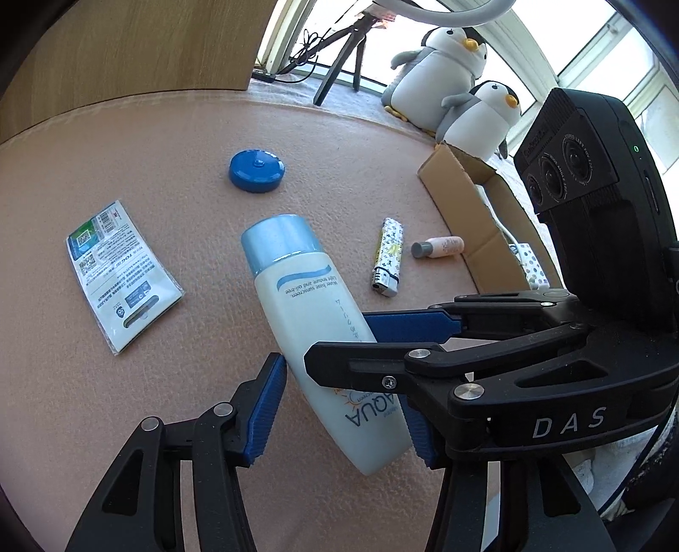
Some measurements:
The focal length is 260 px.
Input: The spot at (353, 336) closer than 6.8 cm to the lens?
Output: no
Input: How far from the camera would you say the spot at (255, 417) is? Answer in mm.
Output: The depth is 71 mm.
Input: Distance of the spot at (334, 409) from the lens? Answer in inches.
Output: Roughly 4.0 in.
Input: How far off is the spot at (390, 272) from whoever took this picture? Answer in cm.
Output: That's 20.9 cm.
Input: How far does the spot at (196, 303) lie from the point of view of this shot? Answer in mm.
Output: The depth is 144 mm.
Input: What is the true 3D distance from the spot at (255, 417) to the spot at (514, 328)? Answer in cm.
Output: About 11.8 cm, straight-line.
